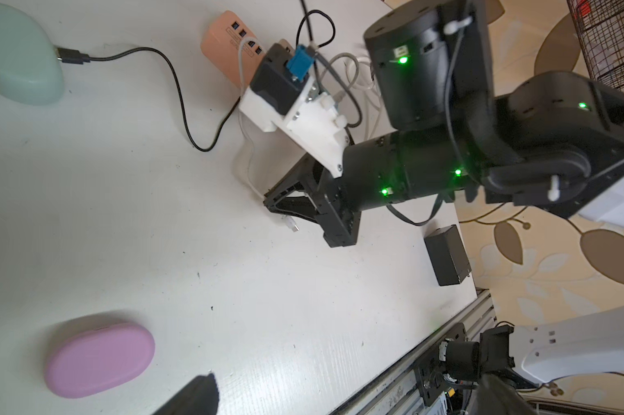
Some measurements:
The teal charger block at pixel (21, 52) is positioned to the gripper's left.
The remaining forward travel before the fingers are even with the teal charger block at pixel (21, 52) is 168mm.
